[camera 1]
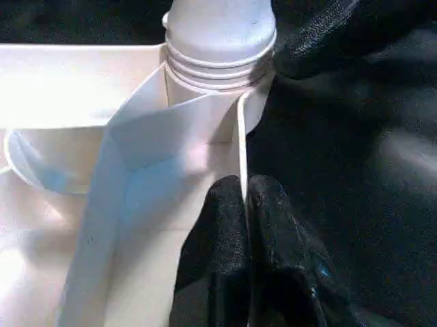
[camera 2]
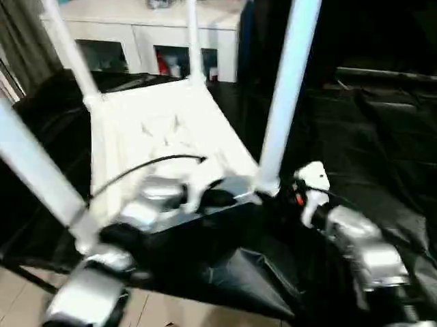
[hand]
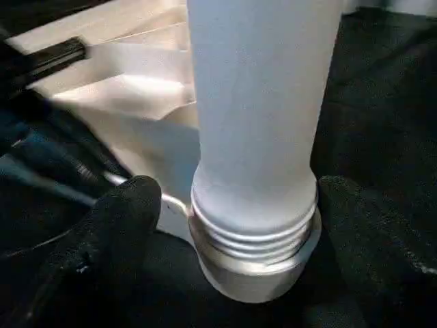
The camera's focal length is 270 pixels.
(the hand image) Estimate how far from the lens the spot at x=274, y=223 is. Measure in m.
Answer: Around 0.081m
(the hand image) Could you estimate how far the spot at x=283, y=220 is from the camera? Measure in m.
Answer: Around 0.081m
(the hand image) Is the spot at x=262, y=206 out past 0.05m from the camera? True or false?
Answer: True
